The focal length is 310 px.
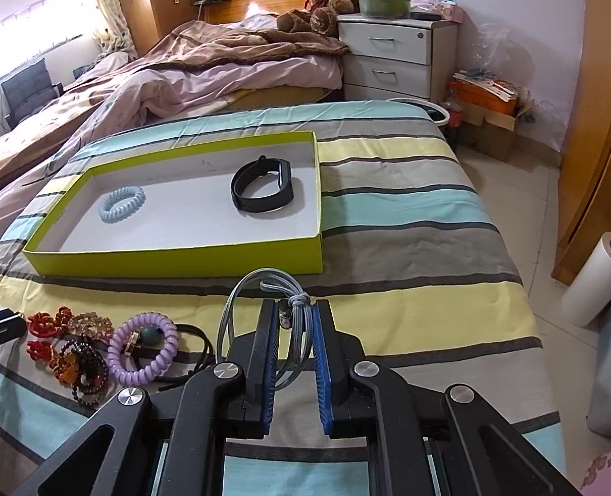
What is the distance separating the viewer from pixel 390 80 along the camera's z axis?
1.057 m

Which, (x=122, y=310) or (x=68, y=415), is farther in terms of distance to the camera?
(x=122, y=310)

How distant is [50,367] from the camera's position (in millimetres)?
154

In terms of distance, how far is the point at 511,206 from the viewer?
0.976 metres

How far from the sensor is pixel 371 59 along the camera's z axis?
1.035 metres

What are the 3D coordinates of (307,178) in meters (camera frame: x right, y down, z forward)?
(0.002, -0.064, 0.283)

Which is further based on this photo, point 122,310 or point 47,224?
point 47,224

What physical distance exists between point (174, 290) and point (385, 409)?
0.182m

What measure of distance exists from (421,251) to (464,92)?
1.234 m

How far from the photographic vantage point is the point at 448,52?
1.011 meters

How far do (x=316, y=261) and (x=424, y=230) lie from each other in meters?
0.089

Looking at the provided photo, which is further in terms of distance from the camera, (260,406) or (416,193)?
(416,193)

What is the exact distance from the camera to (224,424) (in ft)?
0.218

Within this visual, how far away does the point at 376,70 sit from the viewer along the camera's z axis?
1.059 m

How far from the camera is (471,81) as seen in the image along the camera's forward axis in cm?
104.6

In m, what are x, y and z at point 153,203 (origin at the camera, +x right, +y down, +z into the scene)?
(-0.151, -0.043, 0.282)

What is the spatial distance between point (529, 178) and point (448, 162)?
117.6 cm
